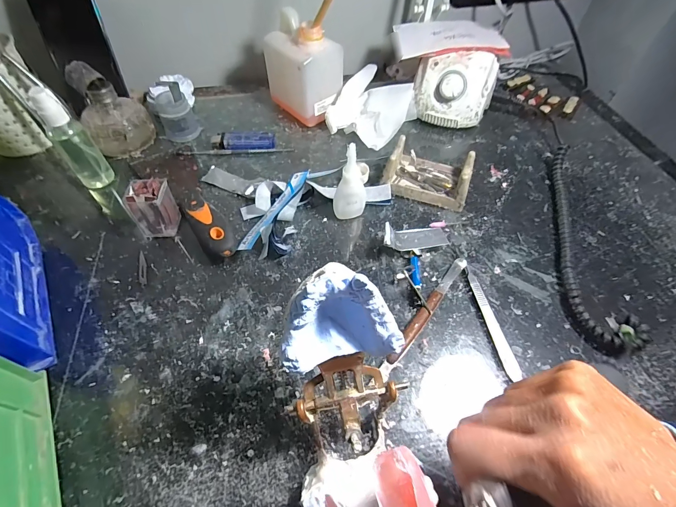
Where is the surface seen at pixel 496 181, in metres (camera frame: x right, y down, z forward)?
(0.195, -0.088, 0.413)

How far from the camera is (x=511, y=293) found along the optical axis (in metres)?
0.323

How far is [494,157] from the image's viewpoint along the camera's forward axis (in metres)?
0.441

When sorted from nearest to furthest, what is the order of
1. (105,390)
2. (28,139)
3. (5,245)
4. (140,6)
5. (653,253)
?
1. (105,390)
2. (5,245)
3. (653,253)
4. (28,139)
5. (140,6)

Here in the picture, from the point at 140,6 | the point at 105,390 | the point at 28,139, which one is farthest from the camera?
the point at 140,6

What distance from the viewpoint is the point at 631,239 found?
362 mm

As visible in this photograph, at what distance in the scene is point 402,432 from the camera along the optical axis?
25.1 centimetres

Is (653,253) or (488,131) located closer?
(653,253)

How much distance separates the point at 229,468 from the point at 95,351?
0.497ft

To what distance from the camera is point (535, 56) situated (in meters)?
0.567

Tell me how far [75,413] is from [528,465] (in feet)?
0.990

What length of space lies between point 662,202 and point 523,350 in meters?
0.283

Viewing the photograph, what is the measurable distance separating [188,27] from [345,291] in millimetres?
556

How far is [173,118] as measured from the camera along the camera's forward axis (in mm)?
426

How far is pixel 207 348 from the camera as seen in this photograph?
0.936 feet

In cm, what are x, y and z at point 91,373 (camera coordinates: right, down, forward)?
(-20.0, 9.8, 27.2)

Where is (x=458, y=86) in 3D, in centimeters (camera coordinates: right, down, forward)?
(15.4, -21.5, 43.0)

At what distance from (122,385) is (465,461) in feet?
0.848

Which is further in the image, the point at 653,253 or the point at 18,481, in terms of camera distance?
the point at 653,253

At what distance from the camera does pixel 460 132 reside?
1.554 ft

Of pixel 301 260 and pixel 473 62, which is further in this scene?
pixel 473 62

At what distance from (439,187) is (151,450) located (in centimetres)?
36.4

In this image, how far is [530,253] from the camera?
352 mm
